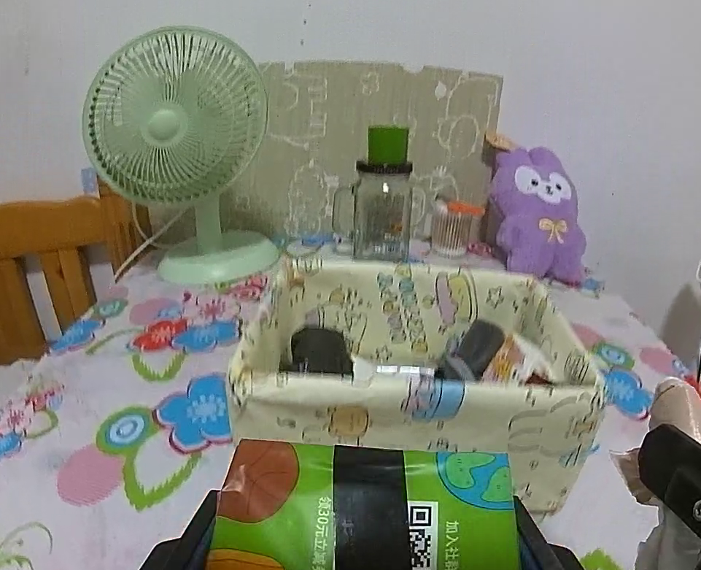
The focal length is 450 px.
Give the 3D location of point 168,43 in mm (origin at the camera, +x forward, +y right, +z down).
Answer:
(403, -188, -268)

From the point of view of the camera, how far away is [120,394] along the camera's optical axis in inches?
13.49

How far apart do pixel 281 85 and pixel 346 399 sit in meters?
0.572

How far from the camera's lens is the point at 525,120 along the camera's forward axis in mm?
645

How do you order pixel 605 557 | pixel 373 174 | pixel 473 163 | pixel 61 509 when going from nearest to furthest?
1. pixel 605 557
2. pixel 61 509
3. pixel 373 174
4. pixel 473 163

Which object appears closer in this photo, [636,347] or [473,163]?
[636,347]

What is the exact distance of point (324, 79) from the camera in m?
0.628

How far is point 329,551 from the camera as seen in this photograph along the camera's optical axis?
85 mm

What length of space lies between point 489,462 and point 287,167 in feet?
2.099

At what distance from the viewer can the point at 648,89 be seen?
602 millimetres

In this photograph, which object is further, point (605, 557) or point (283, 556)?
point (605, 557)

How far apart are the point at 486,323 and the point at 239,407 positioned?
19.3 centimetres

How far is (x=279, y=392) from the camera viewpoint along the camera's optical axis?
19.8cm

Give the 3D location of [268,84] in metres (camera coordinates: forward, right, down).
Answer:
(0.629, -0.122, -0.310)

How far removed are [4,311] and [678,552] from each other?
102.6 centimetres

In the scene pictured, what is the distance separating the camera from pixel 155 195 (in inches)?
19.01

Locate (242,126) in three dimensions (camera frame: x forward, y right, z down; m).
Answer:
(0.459, -0.115, -0.176)

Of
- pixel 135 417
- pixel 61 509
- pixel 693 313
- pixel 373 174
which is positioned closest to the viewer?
pixel 61 509

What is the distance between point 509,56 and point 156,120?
20.00 inches

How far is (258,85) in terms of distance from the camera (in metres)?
0.448

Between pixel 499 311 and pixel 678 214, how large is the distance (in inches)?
25.18

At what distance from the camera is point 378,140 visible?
0.543 metres

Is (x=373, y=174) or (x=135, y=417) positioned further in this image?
(x=373, y=174)
